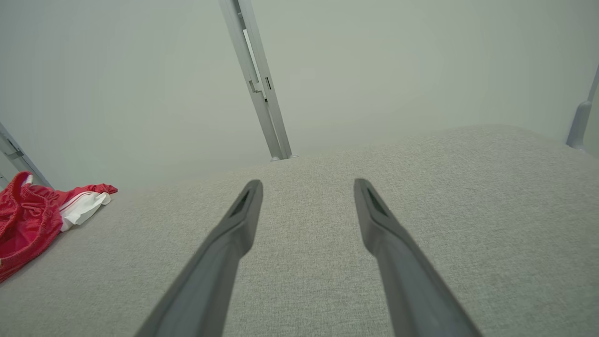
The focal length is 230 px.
(1) Guess how far pixel (235, 152) is from the lens. Answer in centimetres.
Solution: Its depth is about 82.3 cm.
(2) depth of pixel (51, 107)
Answer in centimetres.
Solution: Its depth is about 77.2 cm.
(3) In this photo, does pixel (354, 107) lie less than 30 cm from the point the shot was taken from? Reply YES or NO.
Solution: NO
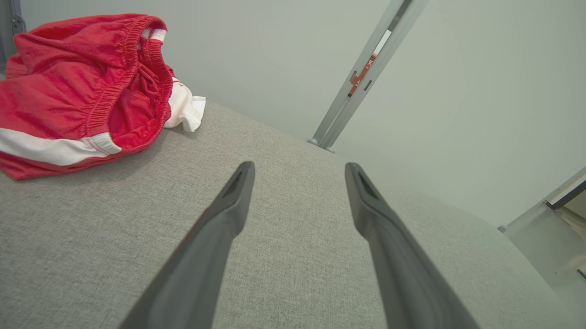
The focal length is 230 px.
(4) Guess how far pixel (397, 97) is from the lens. Answer in centimetres.
Solution: Its depth is about 69.8 cm.
(5) depth of pixel (479, 65)
Answer in centimetres.
Solution: Its depth is about 63.2 cm.
(6) In this photo, does pixel (248, 154) lie less than 10 cm from the point the shot was taken from? Reply YES or NO.
Solution: NO
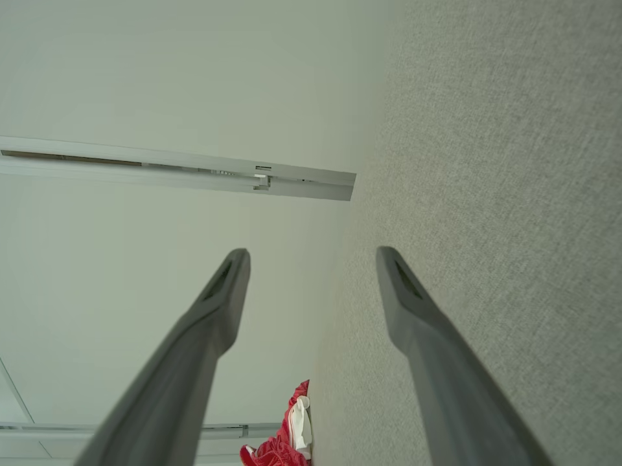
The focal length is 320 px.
(7) Guess how far pixel (66, 94) is from the lens. Answer in centimetres.
Solution: Its depth is about 60.7 cm.
(8) depth of pixel (42, 19)
Answer in centimetres.
Solution: Its depth is about 54.1 cm.
(9) In this photo, does pixel (261, 359) lie less than 200 cm from the point the shot was taken from? Reply YES or NO.
Solution: YES
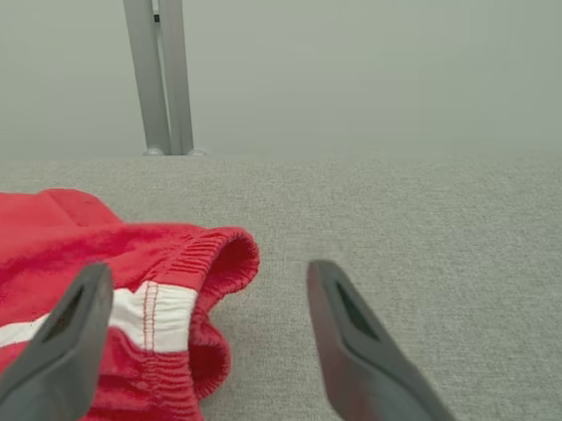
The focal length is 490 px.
(10) Guess how far pixel (436, 164) is from the lens. Answer in centimetres.
Solution: Its depth is about 43.1 cm.
(11) depth of pixel (540, 407)
Answer in centimetres.
Solution: Its depth is about 22.2 cm.
(12) In this photo, does pixel (111, 16) lie less than 38 cm from the point the shot was taken from? Reply YES or NO.
Solution: NO
